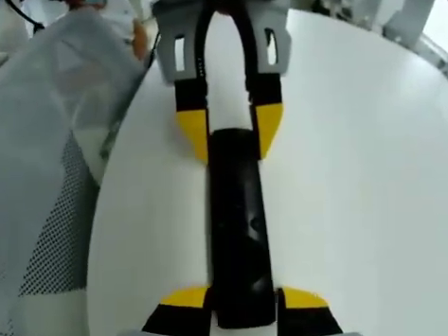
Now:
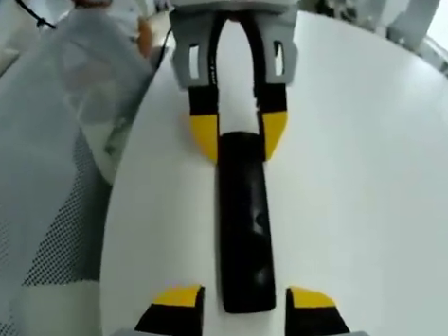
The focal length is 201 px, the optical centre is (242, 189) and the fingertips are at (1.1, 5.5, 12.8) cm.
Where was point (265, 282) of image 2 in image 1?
[262, 289]
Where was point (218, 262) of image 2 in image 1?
[210, 268]
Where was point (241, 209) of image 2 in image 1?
[235, 212]
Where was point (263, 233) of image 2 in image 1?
[259, 238]
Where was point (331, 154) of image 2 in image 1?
[328, 152]
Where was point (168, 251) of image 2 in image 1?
[159, 256]
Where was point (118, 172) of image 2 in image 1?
[106, 173]
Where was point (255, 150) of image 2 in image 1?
[249, 148]
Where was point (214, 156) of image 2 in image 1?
[204, 156]
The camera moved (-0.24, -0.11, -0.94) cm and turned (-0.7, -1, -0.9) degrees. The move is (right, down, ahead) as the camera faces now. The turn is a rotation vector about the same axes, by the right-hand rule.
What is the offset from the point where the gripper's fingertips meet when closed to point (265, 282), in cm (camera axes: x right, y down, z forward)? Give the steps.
Match in image 1: (262, 289)
Lens distortion: too large to triangulate
Depth: about 12.3 cm
Right of the camera: about 1.5 cm
Down from the camera: about 6.2 cm
From the fingertips = (right, down, depth) - fingertips = (1.5, 6.2, 12.3) - (1.1, 5.5, 12.8) = (0.4, 0.7, -0.5) cm
Is that point where the fingertips would close? yes
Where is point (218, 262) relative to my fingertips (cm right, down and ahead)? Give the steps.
Match in image 1: (210, 268)
Lens distortion: small
Without the rotation = (210, 268) rotated by (0.7, 1, 0.9) degrees = (213, 264)
Parallax in x = 213 - 218 = -5 px, too small to triangulate
Depth: about 14.2 cm
Right of the camera: about -1.8 cm
Down from the camera: about 5.4 cm
From the fingertips = (right, down, depth) - fingertips = (-1.8, 5.4, 14.2) - (1.1, 5.5, 12.8) = (-2.9, -0.1, 1.4) cm
Is that point where the fingertips would close? maybe
